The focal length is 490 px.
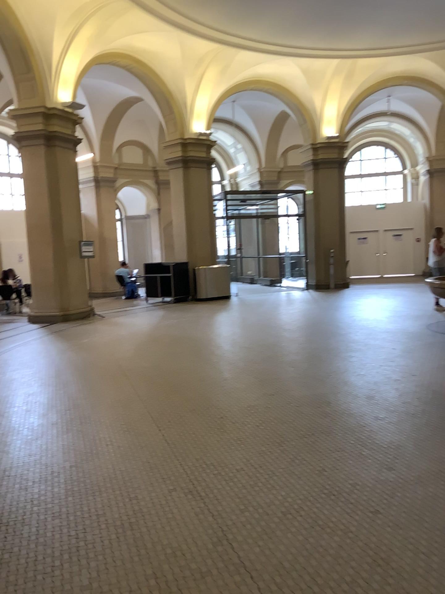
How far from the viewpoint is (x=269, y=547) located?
236 cm

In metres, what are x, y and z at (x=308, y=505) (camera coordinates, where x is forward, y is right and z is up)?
(2.72, 0.47, -1.16)

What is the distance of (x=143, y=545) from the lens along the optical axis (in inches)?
95.4

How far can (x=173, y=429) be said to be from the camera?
398cm

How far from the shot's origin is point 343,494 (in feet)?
9.28

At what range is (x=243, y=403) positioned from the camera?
452 cm

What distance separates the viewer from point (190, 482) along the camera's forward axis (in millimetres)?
3047

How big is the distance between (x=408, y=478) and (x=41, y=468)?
238cm

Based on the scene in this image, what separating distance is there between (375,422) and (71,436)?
242 centimetres

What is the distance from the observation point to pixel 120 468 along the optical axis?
330cm

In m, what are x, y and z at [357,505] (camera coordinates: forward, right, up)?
(2.70, 0.73, -1.15)

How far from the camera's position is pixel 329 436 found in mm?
3688

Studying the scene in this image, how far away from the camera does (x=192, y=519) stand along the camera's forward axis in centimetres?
263

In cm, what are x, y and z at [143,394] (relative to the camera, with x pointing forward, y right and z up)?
(495, -80, -99)

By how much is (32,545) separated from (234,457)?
1.39 metres
